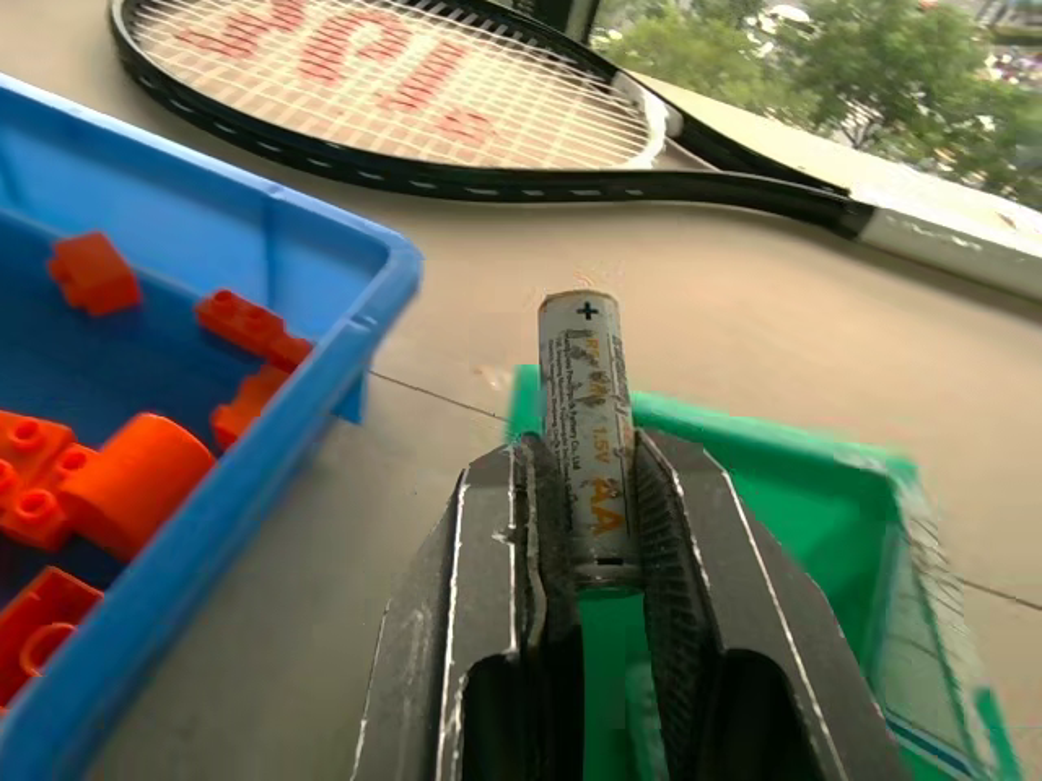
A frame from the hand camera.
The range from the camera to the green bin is 177 mm.
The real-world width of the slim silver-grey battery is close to 13 mm.
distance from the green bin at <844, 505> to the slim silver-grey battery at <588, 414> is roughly 116 mm
